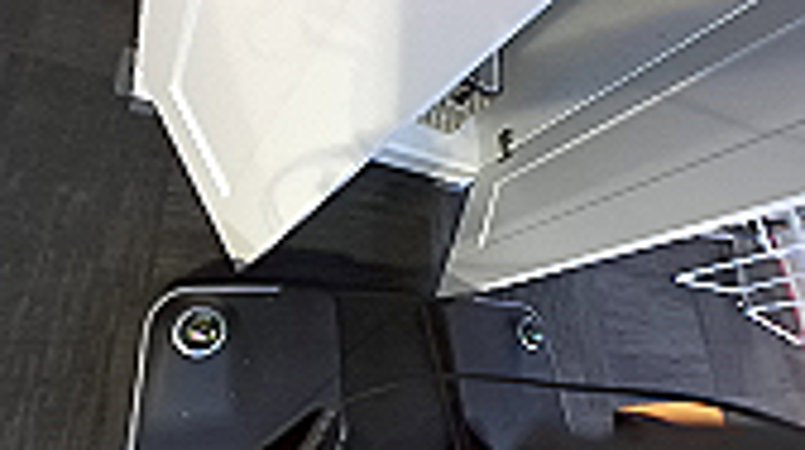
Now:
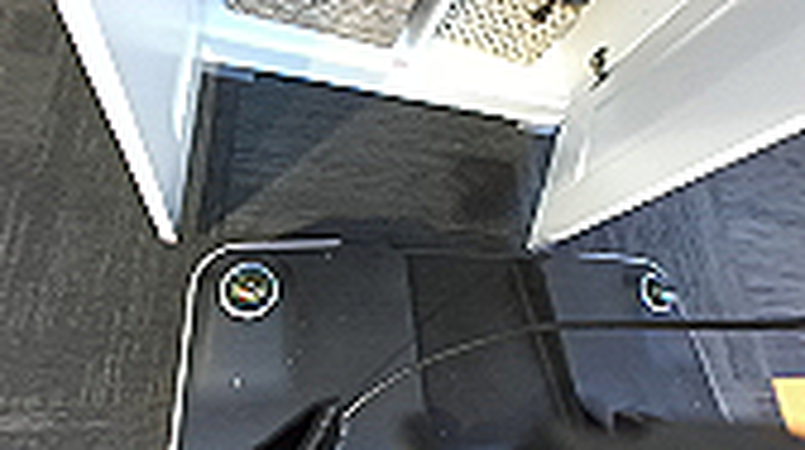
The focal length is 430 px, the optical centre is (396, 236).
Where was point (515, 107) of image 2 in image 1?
[434, 168]
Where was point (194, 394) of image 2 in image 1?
[145, 428]
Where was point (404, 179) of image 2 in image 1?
[333, 223]
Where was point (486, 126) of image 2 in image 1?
[410, 183]
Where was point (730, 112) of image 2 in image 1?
[588, 207]
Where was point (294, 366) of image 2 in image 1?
[236, 399]
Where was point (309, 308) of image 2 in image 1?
[251, 347]
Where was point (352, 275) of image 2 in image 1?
[290, 318]
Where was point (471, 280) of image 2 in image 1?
[388, 323]
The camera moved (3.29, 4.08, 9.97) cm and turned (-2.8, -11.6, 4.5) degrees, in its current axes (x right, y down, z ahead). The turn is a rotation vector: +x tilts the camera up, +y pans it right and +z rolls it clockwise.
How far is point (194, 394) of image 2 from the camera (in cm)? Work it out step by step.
In image 1: (145, 428)
Lens distortion: small
Without the rotation = (145, 428) rotated by (2.8, 11.6, -4.5) degrees = (267, 402)
Parallax in x = 267 − 194 = 73 px
Pixels from centre = 267 − 396 = -129 px
Depth = (focal length × move right − pixels from centre × move ahead) / parallax = (430 × 3.29 − (-129) × 9.97) / 73 = (1414.7 − (-1286.13)) / 73 = 2700.83 / 73 = 37.0 cm
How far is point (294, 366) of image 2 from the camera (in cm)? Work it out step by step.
In image 1: (236, 399)
Lens distortion: small
Without the rotation = (236, 399) rotated by (2.8, 11.6, -4.5) degrees = (342, 376)
Parallax in x = 342 − 294 = 48 px
Pixels from centre = 342 − 396 = -54 px
Depth = (focal length × move right − pixels from centre × move ahead) / parallax = (430 × 3.29 − (-54) × 9.97) / 48 = (1414.7 − (-538.38)) / 48 = 1953.08 / 48 = 40.7 cm
